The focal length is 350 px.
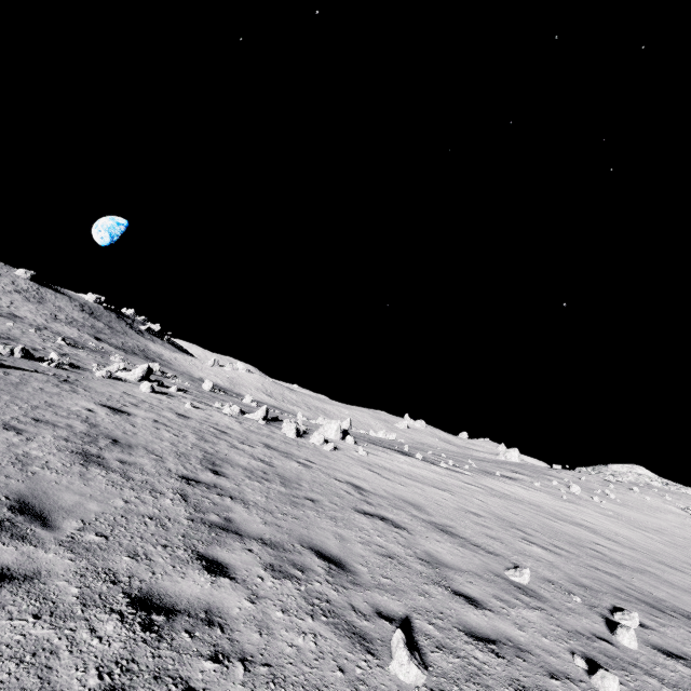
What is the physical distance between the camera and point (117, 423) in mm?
10016

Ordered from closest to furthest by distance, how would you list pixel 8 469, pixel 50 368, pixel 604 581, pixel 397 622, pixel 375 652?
pixel 375 652 < pixel 397 622 < pixel 8 469 < pixel 604 581 < pixel 50 368

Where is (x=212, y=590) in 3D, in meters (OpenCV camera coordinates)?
(-1.51, 2.77, 3.92)

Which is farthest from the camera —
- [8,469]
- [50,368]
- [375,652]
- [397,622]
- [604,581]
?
[50,368]

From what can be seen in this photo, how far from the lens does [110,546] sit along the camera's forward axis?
13.5ft

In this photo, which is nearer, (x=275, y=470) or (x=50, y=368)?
(x=275, y=470)

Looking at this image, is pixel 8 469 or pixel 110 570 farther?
pixel 8 469

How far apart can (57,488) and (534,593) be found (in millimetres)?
8564

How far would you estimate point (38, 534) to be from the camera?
12.9ft

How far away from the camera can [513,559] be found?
27.6ft

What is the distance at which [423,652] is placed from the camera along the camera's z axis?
396cm

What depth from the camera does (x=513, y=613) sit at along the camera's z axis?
221 inches

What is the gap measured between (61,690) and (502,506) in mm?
15464

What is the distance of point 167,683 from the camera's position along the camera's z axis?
265 centimetres

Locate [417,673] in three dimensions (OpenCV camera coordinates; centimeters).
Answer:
(72, 330, 348)

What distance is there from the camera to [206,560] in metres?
4.46

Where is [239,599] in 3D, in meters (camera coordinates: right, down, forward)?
(-1.20, 2.86, 3.89)

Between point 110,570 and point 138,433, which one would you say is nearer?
point 110,570

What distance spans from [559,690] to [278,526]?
4.40 metres

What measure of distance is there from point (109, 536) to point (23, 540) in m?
0.84

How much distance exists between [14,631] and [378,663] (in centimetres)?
322

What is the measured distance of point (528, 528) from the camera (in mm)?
12180

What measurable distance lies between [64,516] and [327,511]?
16.2ft
